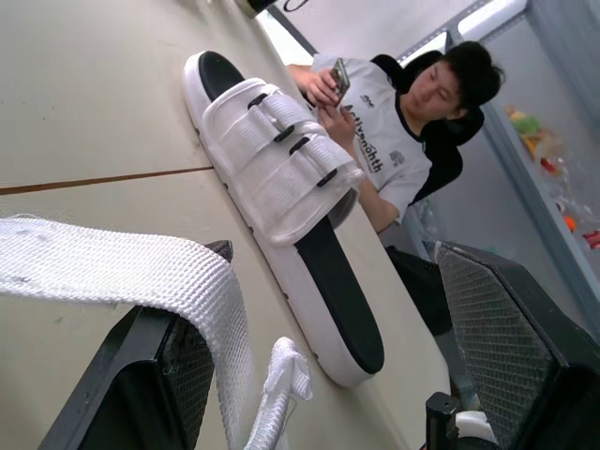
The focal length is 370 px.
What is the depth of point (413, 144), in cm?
113.9
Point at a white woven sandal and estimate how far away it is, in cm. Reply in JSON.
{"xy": [291, 180], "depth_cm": 23.9}
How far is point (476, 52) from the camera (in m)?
0.99
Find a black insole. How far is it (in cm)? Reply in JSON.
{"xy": [322, 253], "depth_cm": 26.9}
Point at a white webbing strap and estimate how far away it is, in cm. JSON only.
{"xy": [54, 262], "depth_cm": 7.1}
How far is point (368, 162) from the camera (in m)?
1.07
